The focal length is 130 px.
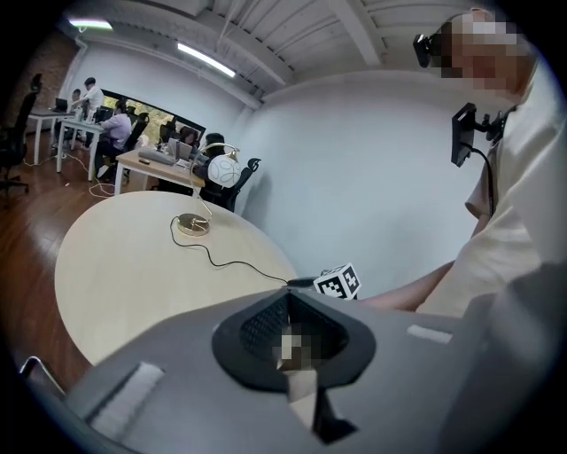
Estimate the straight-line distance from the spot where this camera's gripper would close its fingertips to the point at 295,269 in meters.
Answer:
1.04

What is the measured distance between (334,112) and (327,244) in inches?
52.70

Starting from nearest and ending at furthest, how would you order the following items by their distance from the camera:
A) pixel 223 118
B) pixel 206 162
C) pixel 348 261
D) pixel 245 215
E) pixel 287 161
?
pixel 348 261, pixel 206 162, pixel 287 161, pixel 245 215, pixel 223 118

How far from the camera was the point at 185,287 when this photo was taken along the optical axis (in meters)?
0.31

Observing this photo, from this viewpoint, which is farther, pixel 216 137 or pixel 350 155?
pixel 216 137

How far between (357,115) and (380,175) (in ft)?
2.21

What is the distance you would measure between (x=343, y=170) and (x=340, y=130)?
17.43 inches

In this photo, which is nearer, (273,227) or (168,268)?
(168,268)

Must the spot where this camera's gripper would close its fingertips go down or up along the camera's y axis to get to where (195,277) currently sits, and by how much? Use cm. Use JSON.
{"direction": "down", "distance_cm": 10.9}

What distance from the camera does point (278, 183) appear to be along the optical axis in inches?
57.47

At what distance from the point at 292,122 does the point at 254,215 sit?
1.34m

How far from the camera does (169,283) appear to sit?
0.29m

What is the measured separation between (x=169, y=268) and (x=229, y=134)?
3.74 m

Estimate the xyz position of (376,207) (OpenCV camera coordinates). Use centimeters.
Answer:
(58.7, -11.3, 75.9)

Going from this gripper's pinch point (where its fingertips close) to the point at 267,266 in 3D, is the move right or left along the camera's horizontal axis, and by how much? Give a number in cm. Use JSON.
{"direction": "left", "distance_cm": 9.6}

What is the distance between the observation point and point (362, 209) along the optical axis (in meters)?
0.82

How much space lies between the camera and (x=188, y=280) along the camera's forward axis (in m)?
0.34

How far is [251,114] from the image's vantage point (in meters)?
2.71

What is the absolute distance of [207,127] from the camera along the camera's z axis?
2622 mm

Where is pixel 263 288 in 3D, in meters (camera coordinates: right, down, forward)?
(-0.085, 0.245, 0.488)

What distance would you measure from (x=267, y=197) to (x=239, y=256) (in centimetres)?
107.9

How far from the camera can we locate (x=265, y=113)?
2.18 m

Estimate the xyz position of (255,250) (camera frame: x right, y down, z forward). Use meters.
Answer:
(-0.157, 0.132, 0.690)

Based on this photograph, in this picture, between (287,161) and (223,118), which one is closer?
(287,161)

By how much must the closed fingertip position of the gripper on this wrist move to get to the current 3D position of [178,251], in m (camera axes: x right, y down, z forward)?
(-0.385, 0.038, 0.285)

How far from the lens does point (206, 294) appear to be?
0.34 meters

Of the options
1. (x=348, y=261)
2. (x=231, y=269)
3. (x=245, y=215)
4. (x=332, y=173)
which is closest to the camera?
(x=231, y=269)
